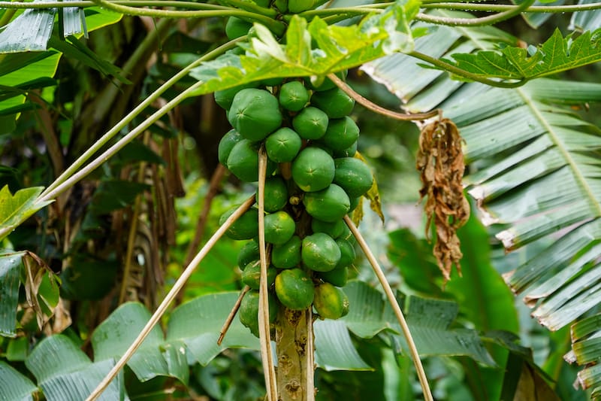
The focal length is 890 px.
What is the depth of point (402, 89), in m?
3.300
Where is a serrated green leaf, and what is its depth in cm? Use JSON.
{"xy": [309, 57], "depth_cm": 183.1}
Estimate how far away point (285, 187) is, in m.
2.083
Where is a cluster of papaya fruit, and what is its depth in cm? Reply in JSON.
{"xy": [296, 190], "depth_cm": 211.0}
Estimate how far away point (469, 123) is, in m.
3.190
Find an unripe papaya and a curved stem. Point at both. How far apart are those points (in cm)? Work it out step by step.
Unripe papaya: pixel (255, 113), depth ≈ 195.4 cm
Curved stem: pixel (126, 121), depth ≈ 210.3 cm
Difference across the image ≈ 31.1 cm
Depth difference = 210.3 − 195.4 = 14.9 cm
Straight-line distance = √(difference across the image² + depth difference²) = √(31.1² + 14.9²) = 34.5 cm
